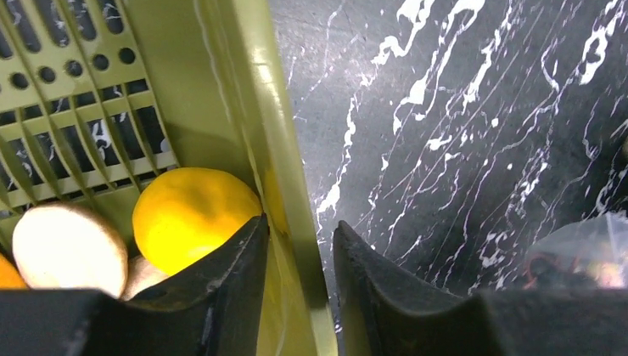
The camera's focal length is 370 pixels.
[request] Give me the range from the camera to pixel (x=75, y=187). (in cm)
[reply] 23.5 cm.
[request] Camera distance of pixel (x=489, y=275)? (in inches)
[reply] 15.1 in.
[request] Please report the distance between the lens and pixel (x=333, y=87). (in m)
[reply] 0.274 m.
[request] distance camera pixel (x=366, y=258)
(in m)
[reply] 0.100 m.
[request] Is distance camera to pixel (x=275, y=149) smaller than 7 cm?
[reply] No.
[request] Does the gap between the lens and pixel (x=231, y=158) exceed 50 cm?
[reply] No.
